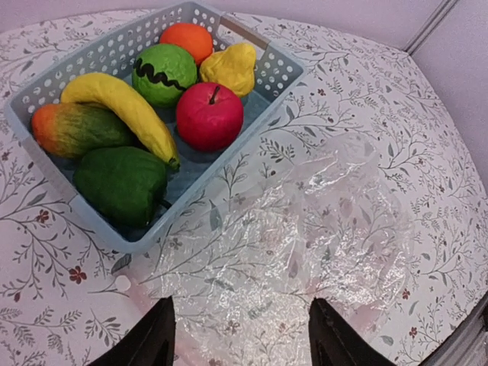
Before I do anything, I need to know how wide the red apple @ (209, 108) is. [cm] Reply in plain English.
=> The breadth of the red apple @ (209, 108) is about 7.0 cm.
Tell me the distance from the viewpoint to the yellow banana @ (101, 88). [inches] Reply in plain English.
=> The yellow banana @ (101, 88) appears at a camera distance of 8.9 in.
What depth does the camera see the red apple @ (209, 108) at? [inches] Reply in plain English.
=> Measured from the camera, the red apple @ (209, 108) is 10.0 in away.
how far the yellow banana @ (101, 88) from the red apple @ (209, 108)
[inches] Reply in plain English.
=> The segment joining the yellow banana @ (101, 88) and the red apple @ (209, 108) has a length of 4.5 in.
